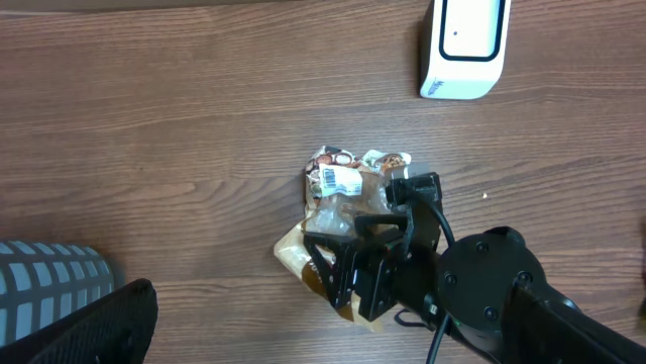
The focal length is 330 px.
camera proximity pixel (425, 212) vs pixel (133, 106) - Pixel (425, 212)
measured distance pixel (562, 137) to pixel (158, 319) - 22.7 inches
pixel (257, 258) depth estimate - 16.3 inches
